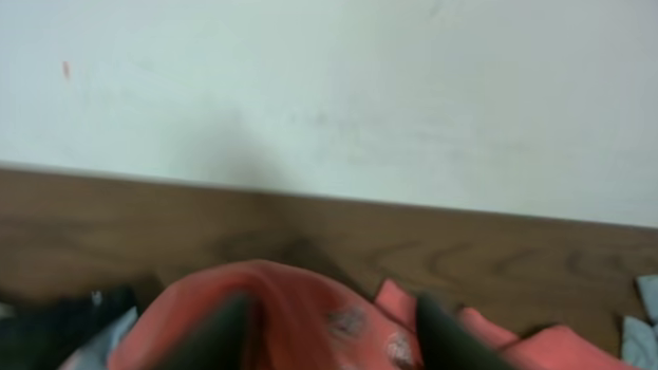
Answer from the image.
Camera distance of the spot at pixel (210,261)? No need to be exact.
around 17 in
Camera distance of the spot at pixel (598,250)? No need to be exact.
around 22 in
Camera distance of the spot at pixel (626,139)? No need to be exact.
around 18 in
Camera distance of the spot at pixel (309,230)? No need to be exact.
around 19 in
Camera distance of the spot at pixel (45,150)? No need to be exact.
around 18 in
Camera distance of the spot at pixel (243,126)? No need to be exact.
around 17 in
